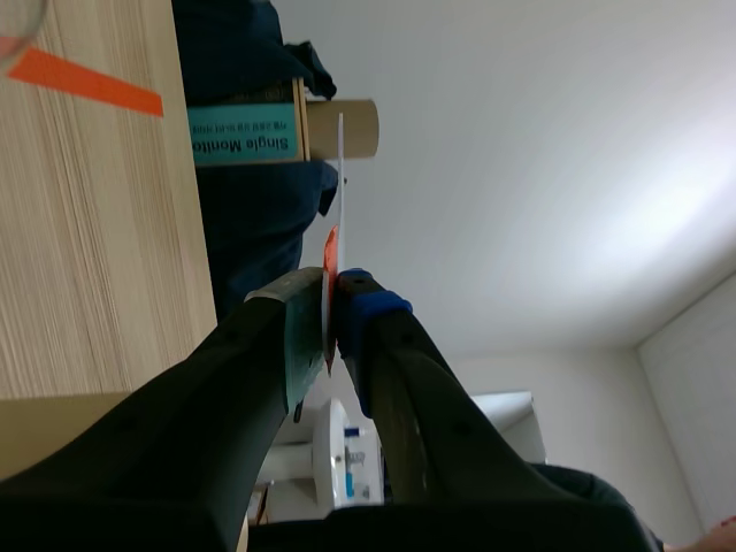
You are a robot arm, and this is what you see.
| the spot at x=712, y=32 depth estimate (m) | 0.94 |
| the spot at x=634, y=76 distance from lens (m) | 1.02 |
| the spot at x=700, y=84 range from camera (m) | 1.04 |
| the spot at x=511, y=411 vs the spot at x=510, y=181 depth delta (m) | 1.29 |
